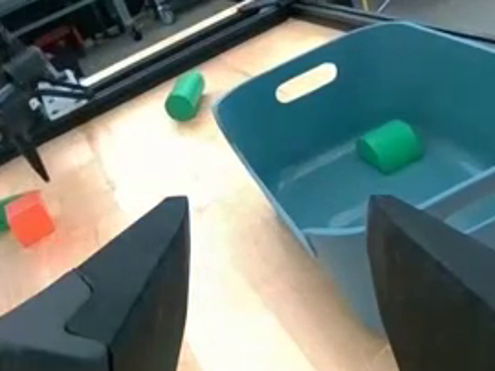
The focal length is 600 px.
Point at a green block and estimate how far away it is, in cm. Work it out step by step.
Location: (389, 147)
Edge pixels: (364, 160), (415, 135)
Size in pixels = sqrt((415 - 364)^2 + (160 - 135)^2) = 57 px
True size ≈ 3.7 cm
Depth = focal length * true size / size in pixels = 600 * 3.7 / 57 = 38.9 cm
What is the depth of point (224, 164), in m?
0.503
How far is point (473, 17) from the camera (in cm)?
263.1
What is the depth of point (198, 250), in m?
0.405
